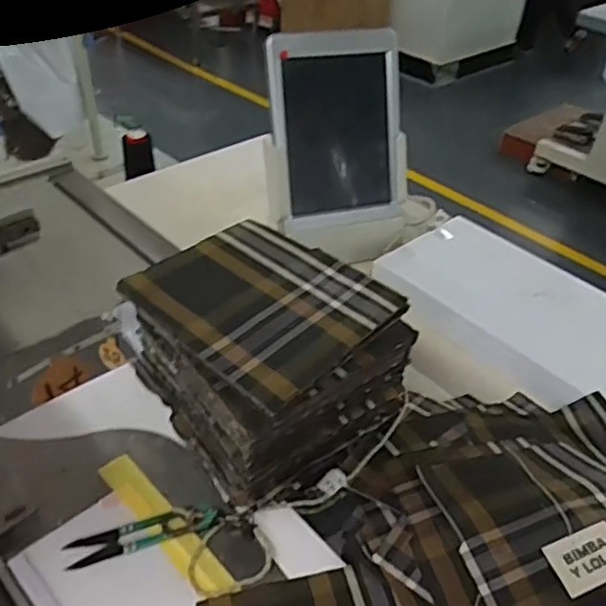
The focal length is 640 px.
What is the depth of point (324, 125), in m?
0.657
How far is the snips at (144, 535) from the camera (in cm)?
45.2
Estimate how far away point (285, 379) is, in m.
0.455
